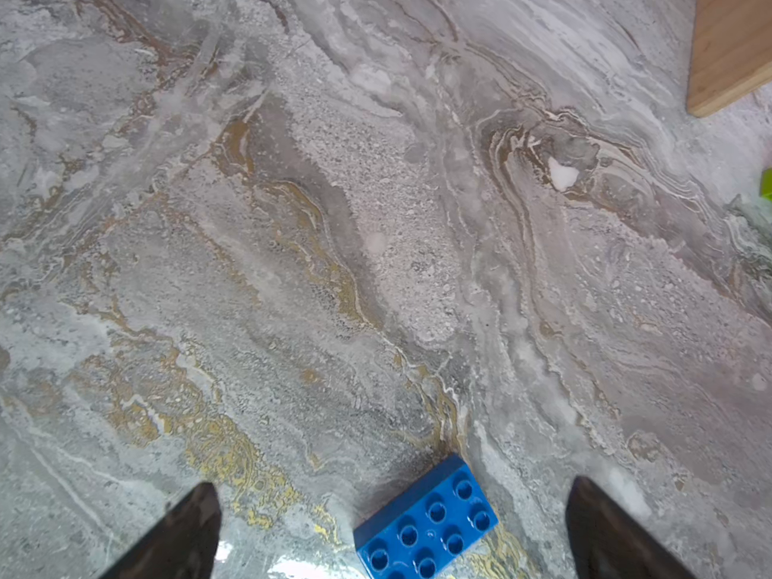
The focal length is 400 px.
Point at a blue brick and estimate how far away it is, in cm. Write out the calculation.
Pixel: (441, 516)
Edge pixels: (368, 574), (479, 488)
Span in pixels = √((479 − 368)² + (574 − 488)²) = 140 px
Real span ≈ 6.2 cm
Depth = focal length × real span ÷ span in pixels = 400 × 6.2 ÷ 140 = 17.7 cm
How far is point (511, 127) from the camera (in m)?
0.25
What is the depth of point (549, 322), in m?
0.24
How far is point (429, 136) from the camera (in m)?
0.24
